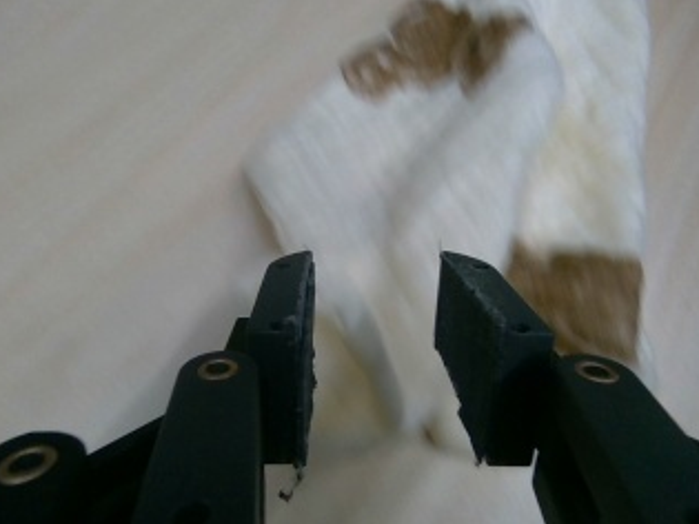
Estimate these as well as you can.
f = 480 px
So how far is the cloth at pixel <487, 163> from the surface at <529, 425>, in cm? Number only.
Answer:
11.1
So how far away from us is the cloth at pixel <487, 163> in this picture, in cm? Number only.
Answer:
16.9
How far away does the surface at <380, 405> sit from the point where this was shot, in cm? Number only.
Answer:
15.0
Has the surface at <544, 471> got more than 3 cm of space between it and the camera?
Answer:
yes
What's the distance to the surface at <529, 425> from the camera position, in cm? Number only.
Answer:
7.8
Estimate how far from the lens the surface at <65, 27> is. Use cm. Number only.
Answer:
20.6
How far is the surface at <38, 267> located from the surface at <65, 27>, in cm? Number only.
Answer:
11.7
